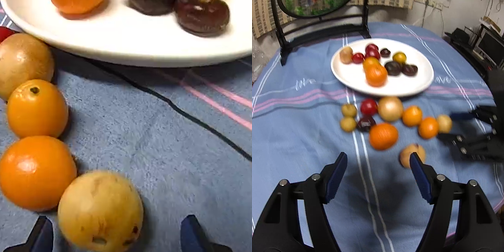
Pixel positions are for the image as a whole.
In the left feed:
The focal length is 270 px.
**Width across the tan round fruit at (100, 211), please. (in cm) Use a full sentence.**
The tan round fruit at (100, 211) measures 3.7 cm across.

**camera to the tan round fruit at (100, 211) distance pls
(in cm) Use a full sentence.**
The tan round fruit at (100, 211) has a depth from the camera of 10.6 cm.

